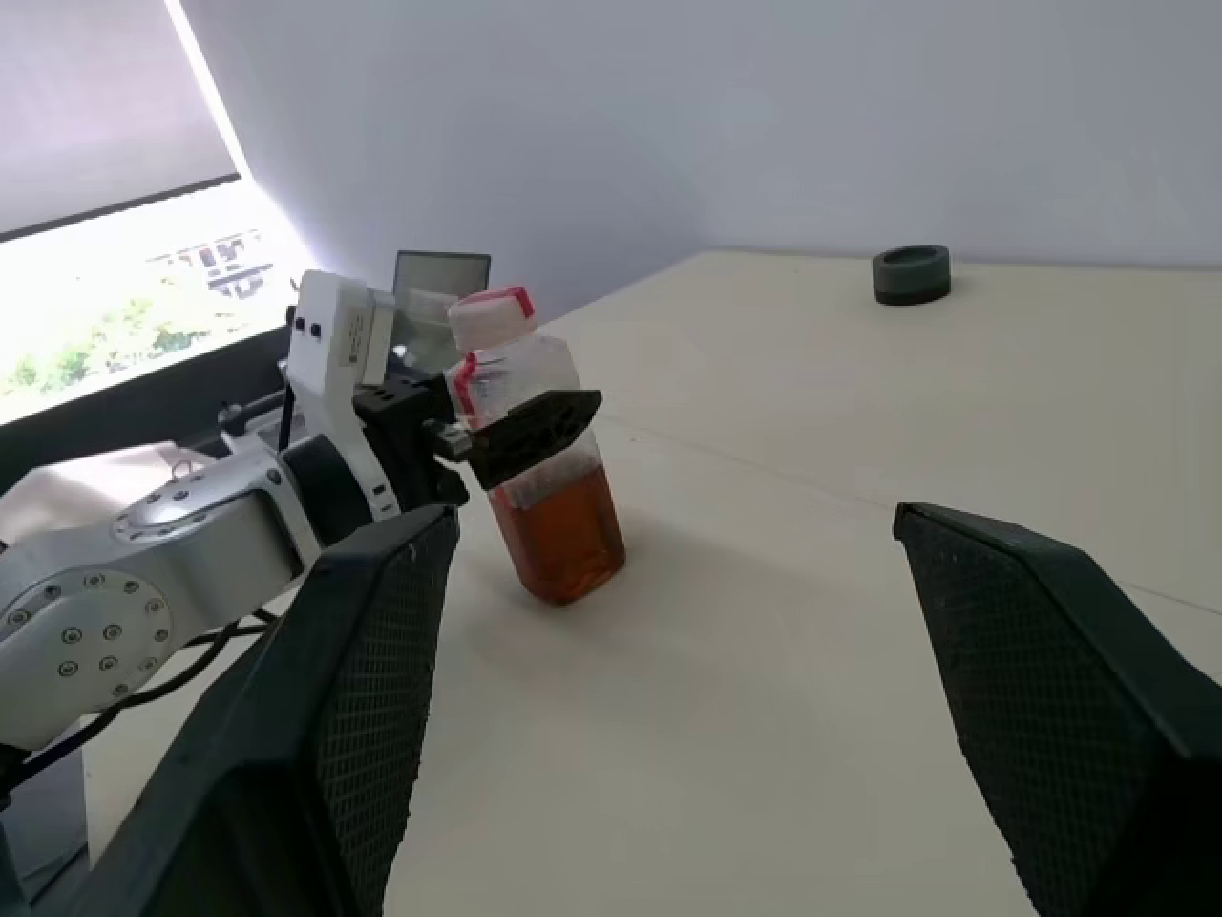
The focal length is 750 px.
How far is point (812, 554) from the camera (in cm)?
37.9
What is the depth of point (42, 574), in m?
0.252
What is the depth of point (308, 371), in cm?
29.5
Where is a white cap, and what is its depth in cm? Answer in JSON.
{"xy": [493, 316], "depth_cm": 33.4}
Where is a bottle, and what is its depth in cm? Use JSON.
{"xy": [554, 514], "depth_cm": 37.4}
